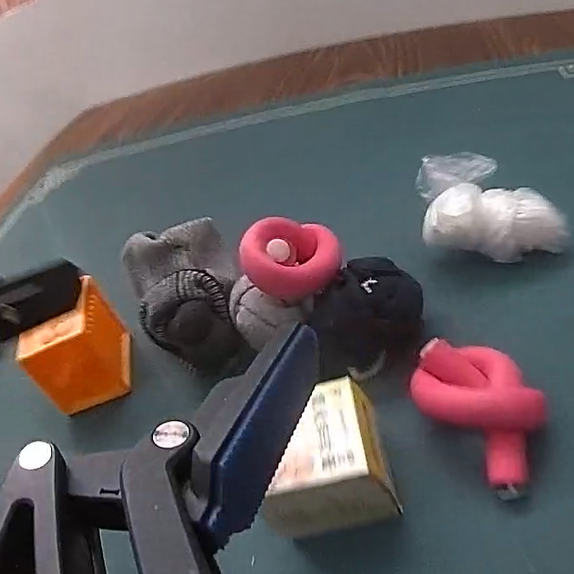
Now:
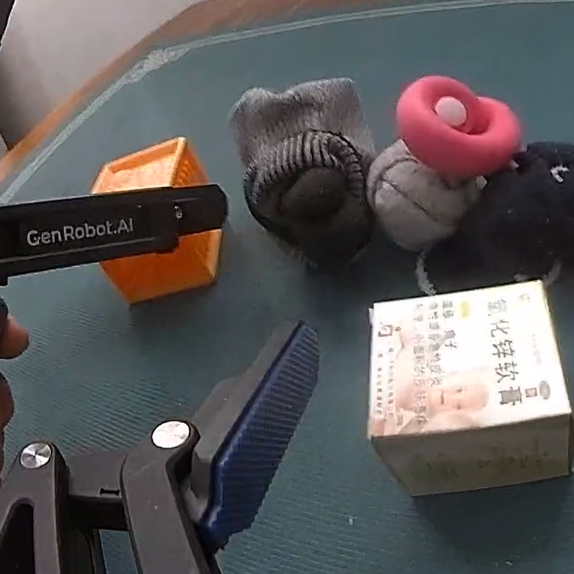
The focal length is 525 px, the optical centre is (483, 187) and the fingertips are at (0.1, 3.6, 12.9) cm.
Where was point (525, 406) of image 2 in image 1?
[338, 470]
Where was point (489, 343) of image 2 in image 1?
[314, 426]
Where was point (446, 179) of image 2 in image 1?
[285, 300]
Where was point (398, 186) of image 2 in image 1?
[250, 309]
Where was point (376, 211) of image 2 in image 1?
[238, 328]
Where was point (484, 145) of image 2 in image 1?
[307, 273]
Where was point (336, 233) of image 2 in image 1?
[211, 349]
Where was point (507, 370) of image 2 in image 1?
[325, 445]
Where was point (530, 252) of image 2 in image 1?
[352, 349]
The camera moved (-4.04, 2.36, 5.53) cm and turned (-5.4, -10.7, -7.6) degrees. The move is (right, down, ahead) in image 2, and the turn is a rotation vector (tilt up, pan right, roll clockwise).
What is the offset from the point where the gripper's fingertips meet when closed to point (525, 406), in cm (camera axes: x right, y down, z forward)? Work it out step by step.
Match in image 1: (338, 470)
Lens distortion: too large to triangulate
Estimated depth ≈ 11.7 cm
Right of the camera ≈ 1.0 cm
Down from the camera ≈ 5.2 cm
Offset = (right, down, depth) − fingertips = (1.0, 5.2, 11.7) − (0.1, 3.6, 12.9) = (0.9, 1.6, -1.2) cm
Is that point where the fingertips would close? maybe
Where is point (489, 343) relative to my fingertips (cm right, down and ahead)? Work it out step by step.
Match in image 1: (314, 426)
Lens distortion: too large to triangulate
Estimated depth ≈ 13.3 cm
Right of the camera ≈ 0.2 cm
Down from the camera ≈ 4.1 cm
Offset = (right, down, depth) − fingertips = (0.2, 4.1, 13.3) − (0.1, 3.6, 12.9) = (0.1, 0.5, 0.4) cm
Is that point where the fingertips would close? yes
